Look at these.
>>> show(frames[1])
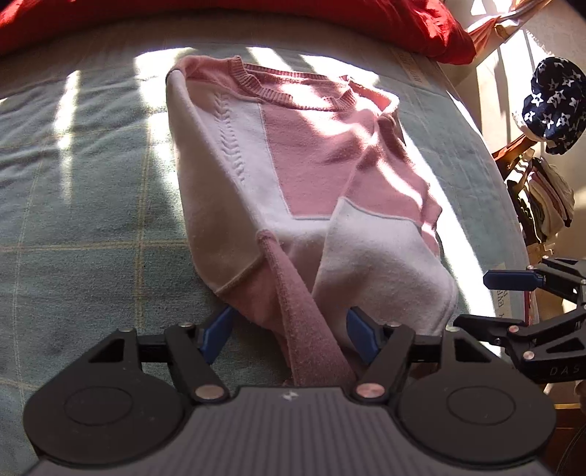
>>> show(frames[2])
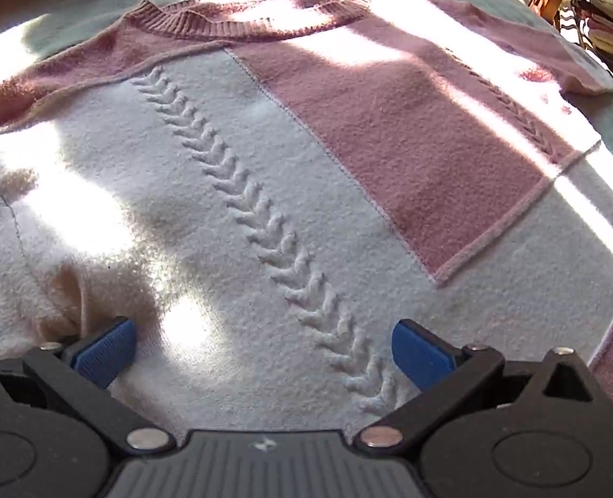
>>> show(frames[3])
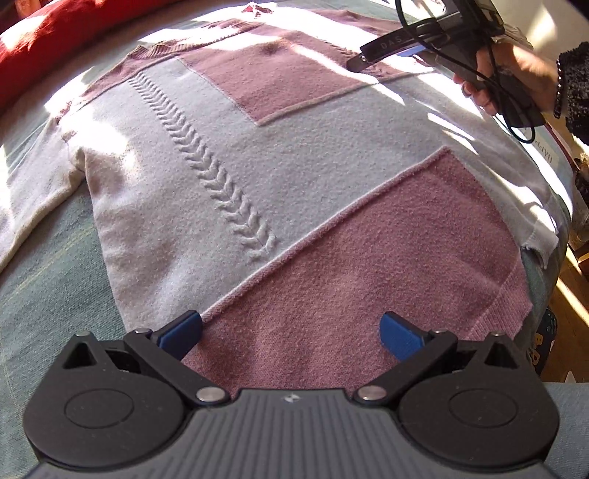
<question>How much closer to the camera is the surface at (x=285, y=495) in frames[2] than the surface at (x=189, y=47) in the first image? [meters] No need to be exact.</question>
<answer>0.29</answer>
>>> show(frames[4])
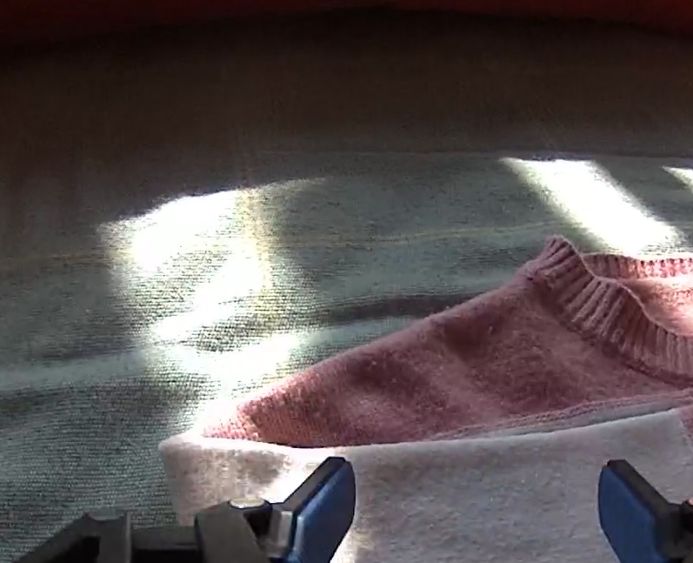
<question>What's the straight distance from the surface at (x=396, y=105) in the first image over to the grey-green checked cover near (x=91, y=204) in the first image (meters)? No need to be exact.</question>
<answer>0.42</answer>
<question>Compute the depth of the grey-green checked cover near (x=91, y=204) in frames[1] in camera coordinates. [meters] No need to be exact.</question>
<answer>0.23</answer>
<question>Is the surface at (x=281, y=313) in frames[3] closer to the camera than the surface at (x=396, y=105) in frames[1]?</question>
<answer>yes</answer>
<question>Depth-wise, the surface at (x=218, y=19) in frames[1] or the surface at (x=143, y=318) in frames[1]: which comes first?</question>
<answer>surface at (x=143, y=318) in frames[1]</answer>
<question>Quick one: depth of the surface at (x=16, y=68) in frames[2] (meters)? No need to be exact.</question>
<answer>0.21</answer>
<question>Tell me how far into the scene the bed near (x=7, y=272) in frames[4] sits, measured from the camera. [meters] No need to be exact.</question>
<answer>0.24</answer>
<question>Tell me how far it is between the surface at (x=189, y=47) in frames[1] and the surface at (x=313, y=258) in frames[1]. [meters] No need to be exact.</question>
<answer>0.41</answer>
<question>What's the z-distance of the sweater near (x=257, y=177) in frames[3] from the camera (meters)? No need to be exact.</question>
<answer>0.19</answer>
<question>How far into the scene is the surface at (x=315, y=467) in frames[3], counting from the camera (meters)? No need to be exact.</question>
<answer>0.04</answer>
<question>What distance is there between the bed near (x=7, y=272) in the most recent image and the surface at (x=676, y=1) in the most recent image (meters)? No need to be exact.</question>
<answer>0.46</answer>
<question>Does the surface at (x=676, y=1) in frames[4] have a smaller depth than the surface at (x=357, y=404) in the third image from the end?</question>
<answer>no</answer>
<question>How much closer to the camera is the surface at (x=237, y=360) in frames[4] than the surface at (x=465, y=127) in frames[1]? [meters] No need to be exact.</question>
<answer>0.32</answer>
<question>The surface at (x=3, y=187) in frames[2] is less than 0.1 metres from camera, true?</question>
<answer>no</answer>
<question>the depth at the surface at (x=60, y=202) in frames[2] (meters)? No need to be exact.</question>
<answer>0.16</answer>
